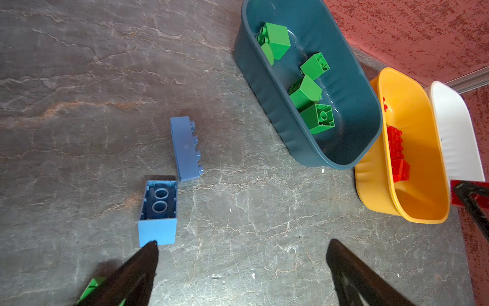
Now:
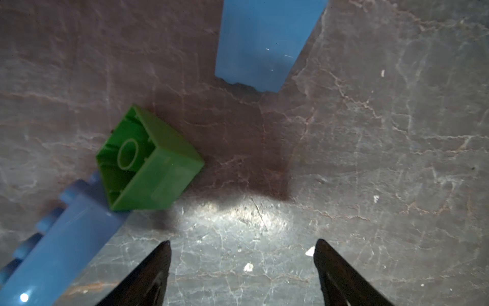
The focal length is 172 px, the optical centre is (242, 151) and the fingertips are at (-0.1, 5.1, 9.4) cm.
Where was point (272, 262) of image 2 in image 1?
out of view
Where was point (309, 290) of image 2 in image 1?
out of view
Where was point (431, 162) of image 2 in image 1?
[275, 242]
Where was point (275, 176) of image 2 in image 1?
[186, 286]
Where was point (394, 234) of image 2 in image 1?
[275, 294]
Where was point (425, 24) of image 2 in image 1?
[242, 185]
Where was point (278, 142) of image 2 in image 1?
[184, 264]
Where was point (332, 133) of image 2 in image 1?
[214, 247]
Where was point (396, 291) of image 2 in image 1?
out of view
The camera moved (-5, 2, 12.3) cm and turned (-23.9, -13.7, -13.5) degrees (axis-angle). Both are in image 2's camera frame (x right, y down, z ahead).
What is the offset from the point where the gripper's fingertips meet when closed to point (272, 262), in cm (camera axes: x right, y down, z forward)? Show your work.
In image 1: out of view, so can't triangulate
Depth by eye ≈ 12.7 cm
Right of the camera ≈ 2.2 cm
Down from the camera ≈ 7.6 cm
From the fingertips = (right, down, depth) - fingertips = (2.2, 7.6, 12.7) - (-0.1, 5.1, 9.4) = (2.3, 2.5, 3.3) cm
Would closing now pinch that exact spot? no
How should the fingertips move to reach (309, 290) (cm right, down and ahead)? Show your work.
In image 1: out of view, so can't triangulate
Depth by eye ≈ 13.9 cm
Right of the camera ≈ 5.4 cm
Down from the camera ≈ 10.4 cm
From the fingertips = (right, down, depth) - fingertips = (5.4, 10.4, 13.9) - (-0.1, 5.1, 9.4) = (5.5, 5.3, 4.5) cm
Would closing now pinch that exact spot? no
